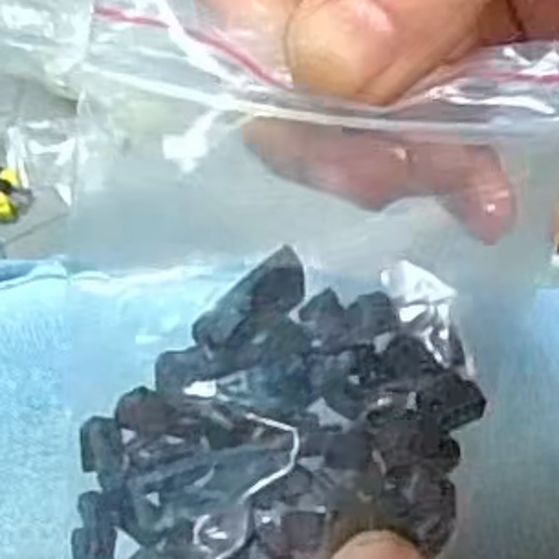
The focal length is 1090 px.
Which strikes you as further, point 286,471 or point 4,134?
point 4,134

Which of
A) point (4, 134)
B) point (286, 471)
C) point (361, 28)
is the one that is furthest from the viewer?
point (4, 134)

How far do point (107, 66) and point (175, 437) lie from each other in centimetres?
72.6

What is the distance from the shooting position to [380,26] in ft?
0.469

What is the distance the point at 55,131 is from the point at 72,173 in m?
0.037

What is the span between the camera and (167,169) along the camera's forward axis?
860 millimetres

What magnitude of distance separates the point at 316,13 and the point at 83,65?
2.428 feet

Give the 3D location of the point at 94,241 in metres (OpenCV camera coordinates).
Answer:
(-0.141, -0.029, 0.841)

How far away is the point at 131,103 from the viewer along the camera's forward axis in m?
0.859

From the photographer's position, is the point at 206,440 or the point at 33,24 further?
the point at 33,24

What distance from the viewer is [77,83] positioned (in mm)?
856

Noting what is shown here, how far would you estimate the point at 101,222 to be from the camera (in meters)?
0.846

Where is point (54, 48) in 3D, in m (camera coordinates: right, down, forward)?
(-0.171, -0.174, 0.850)

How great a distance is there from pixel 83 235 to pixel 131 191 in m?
0.054

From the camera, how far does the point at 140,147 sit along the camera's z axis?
858mm

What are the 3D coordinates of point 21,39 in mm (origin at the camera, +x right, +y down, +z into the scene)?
(-194, -179, 842)

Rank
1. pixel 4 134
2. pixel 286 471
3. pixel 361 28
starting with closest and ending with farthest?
pixel 361 28, pixel 286 471, pixel 4 134

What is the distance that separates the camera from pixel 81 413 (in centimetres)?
21.7

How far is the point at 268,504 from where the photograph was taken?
168mm

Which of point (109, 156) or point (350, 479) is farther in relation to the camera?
point (109, 156)

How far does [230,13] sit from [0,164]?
0.719m

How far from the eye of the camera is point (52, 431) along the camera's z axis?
215 millimetres

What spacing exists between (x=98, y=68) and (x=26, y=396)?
67.4 centimetres
